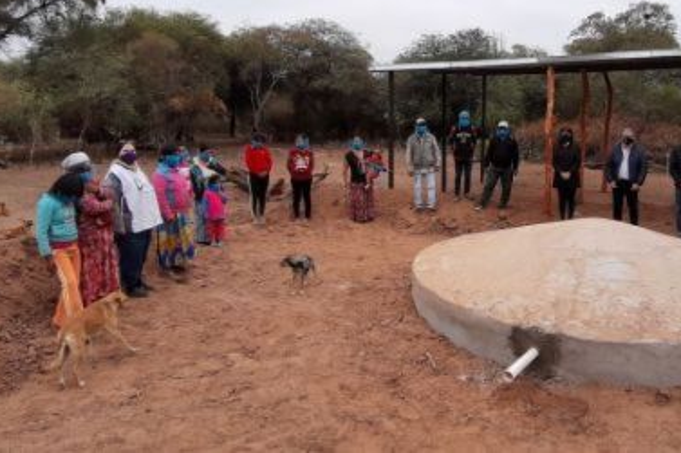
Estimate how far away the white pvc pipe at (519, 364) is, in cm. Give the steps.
Opposite edges: (503, 380), (539, 349)
Actual size ≈ 28.7 cm
Size in the image = √((539 - 503)² + (380 - 349)²) = 48 px
Focal length ≈ 720 px
Distance from the camera = focal length × actual size / size in the image = 720 × 28.7 / 48 = 430.5 cm
